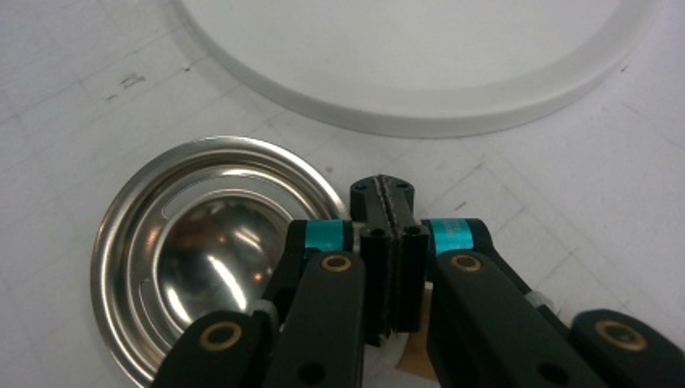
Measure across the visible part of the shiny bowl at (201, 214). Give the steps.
Actual span ~ 7.3 cm
Opposite edges: (99, 327), (287, 152)
Span in the image = sqrt((287 - 99)**2 + (327 - 152)**2) = 257 px
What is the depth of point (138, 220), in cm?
11.0
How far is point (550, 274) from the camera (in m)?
0.11
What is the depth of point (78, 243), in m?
0.11
